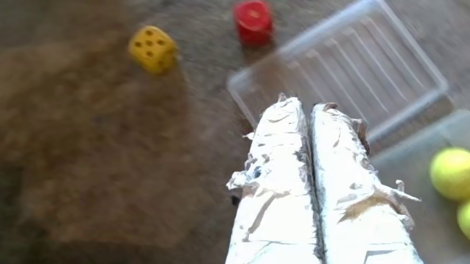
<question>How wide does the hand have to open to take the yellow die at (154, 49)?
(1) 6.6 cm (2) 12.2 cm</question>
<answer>(1)</answer>
